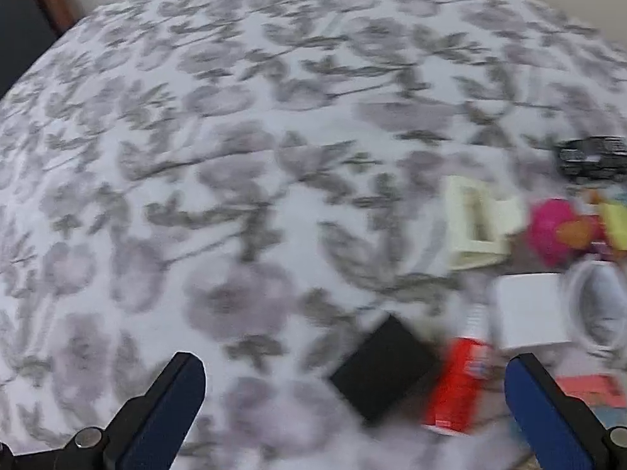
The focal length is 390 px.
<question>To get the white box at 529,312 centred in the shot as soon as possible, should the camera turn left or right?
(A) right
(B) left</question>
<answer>A</answer>
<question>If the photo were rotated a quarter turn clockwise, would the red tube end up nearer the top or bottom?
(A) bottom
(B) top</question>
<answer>A</answer>
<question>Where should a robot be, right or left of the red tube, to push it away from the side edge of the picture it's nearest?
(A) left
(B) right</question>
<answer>B</answer>
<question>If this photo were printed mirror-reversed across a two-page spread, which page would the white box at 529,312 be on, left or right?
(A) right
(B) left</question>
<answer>B</answer>
